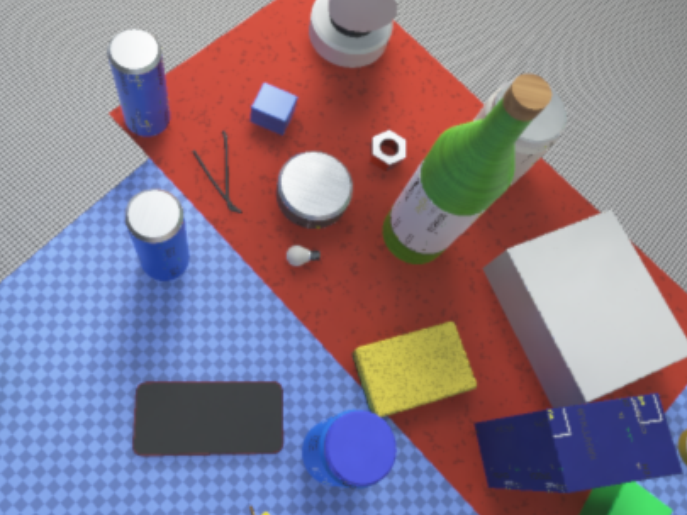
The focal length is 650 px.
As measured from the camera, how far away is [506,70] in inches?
72.50

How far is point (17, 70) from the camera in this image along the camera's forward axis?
5.167ft

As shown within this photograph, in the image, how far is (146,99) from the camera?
25.96 inches

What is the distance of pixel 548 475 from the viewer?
56.0cm

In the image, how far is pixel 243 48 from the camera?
2.612 ft

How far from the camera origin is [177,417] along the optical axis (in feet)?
2.10

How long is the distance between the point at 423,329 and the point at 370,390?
0.09 m

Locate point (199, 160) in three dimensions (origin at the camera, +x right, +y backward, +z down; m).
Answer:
(-0.167, -0.734, -0.113)

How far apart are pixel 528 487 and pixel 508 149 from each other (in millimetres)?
301

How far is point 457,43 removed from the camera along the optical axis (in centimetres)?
184.1

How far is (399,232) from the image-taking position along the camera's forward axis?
2.297 feet

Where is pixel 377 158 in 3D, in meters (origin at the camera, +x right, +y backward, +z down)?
(0.039, -0.762, -0.117)

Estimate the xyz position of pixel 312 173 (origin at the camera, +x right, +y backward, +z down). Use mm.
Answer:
(-35, -721, -95)

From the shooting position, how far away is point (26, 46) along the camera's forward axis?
159.9cm

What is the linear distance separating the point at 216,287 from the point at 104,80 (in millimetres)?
1139
